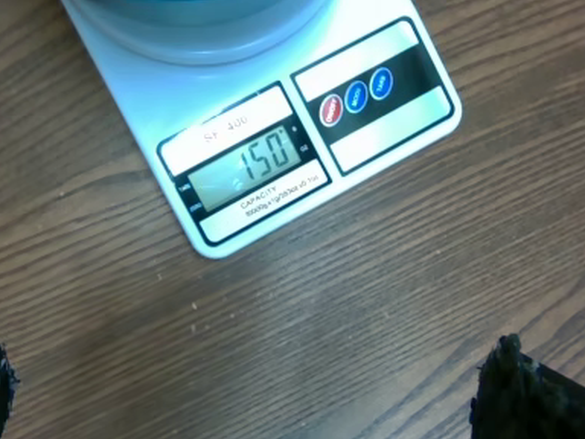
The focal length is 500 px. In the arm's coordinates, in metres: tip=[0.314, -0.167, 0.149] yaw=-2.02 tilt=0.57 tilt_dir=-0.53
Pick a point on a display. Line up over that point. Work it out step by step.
Display: pixel (262, 157)
Spot straight below the gripper: (234, 299)
Offset right in the picture ≈ 0.012 m
Offset up in the picture ≈ 0.069 m
Picture right, in the arm's axes = (cos(yaw), sin(yaw)) = (cos(-2.02), sin(-2.02)) = (-0.434, -0.901)
Picture up, in the arm's axes = (-sin(yaw), cos(yaw)) = (0.901, -0.434)
Move = offset right × picture right + offset up × picture up = 0.012 × (-0.434, -0.901) + 0.069 × (0.901, -0.434) = (0.057, -0.041) m
Goal = tip + move = (0.314, -0.167) + (0.057, -0.041) = (0.371, -0.208) m
Distance to move = √(0.057² + (-0.041)²) = 0.070 m
Lined up before the move (within 0.02 m)? 0.070 ≥ 0.02, so no
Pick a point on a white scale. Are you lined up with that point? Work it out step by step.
White scale: pixel (273, 112)
Spot straight below the gripper: (234, 299)
Offset right in the picture ≈ 0.017 m
Offset up in the picture ≈ 0.090 m
Picture right, in the arm's axes = (cos(yaw), sin(yaw)) = (cos(-2.02), sin(-2.02)) = (-0.434, -0.901)
Picture up, in the arm's axes = (-sin(yaw), cos(yaw)) = (0.901, -0.434)
Move = offset right × picture right + offset up × picture up = 0.017 × (-0.434, -0.901) + 0.090 × (0.901, -0.434) = (0.074, -0.054) m
Goal = tip + move = (0.314, -0.167) + (0.074, -0.054) = (0.388, -0.221) m
Distance to move = √(0.074² + (-0.054)²) = 0.092 m
Lined up (within 0.02 m)? 0.092 ≥ 0.02, so no
